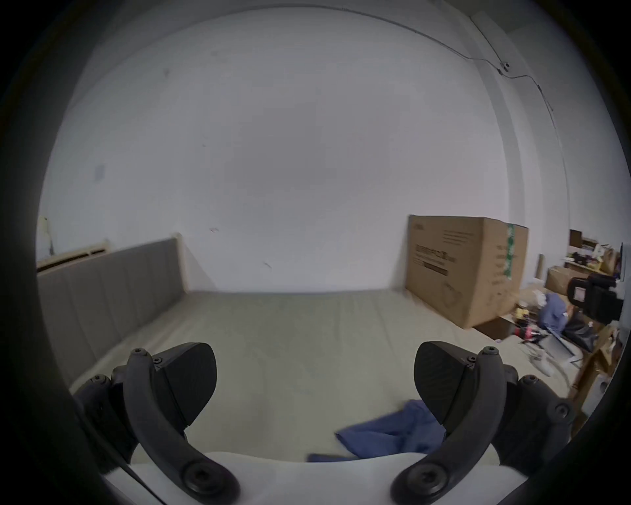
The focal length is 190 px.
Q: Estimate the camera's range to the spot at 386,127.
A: Roughly 40.1in.
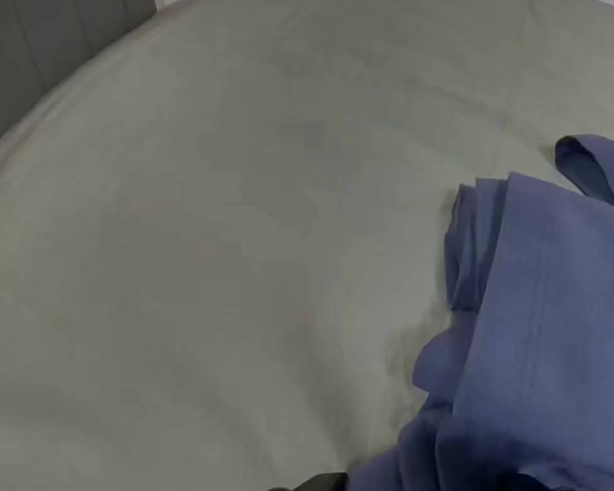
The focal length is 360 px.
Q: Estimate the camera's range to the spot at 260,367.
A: Roughly 5.1in.
